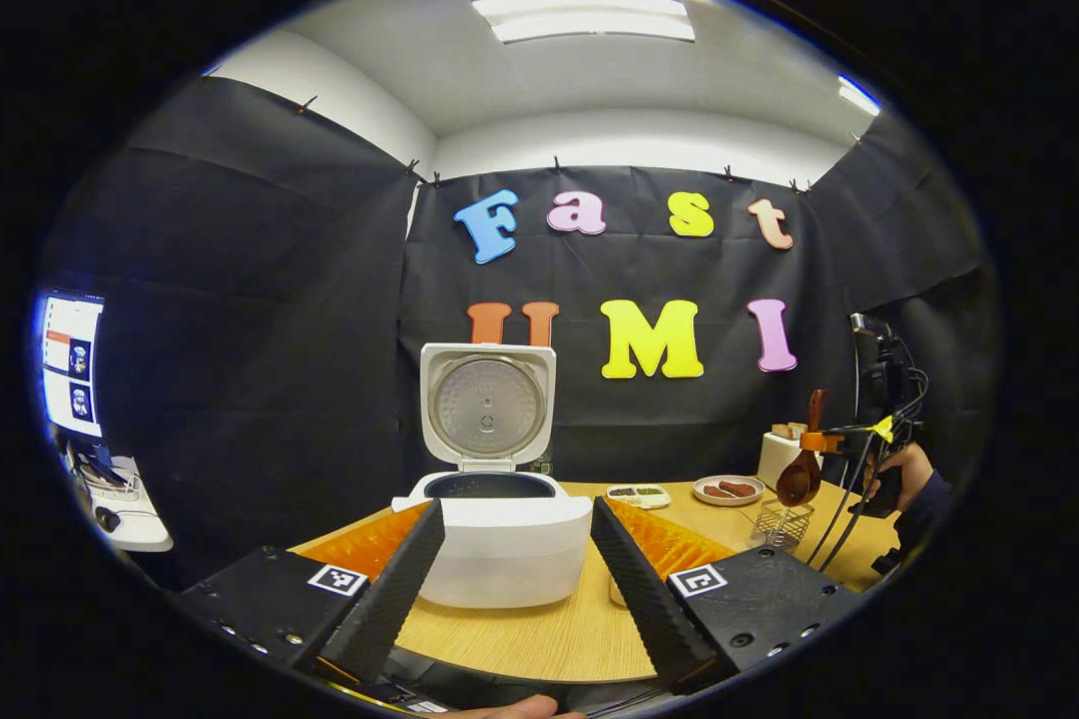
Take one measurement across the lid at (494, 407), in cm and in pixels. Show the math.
Physical size: about 23.5 cm
Edge pixels: (421, 407), (552, 407)
Size in the image = 552 - 421 = 131 px
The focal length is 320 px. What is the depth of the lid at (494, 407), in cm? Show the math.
Distance from the camera = focal length * physical size / size in the image = 320 * 23.5 / 131 = 57.4 cm
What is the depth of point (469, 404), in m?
0.554
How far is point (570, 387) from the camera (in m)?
1.034
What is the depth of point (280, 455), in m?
0.679
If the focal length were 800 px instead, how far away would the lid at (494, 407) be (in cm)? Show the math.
Distance from the camera = focal length * physical size / size in the image = 800 * 23.5 / 131 = 143.5 cm
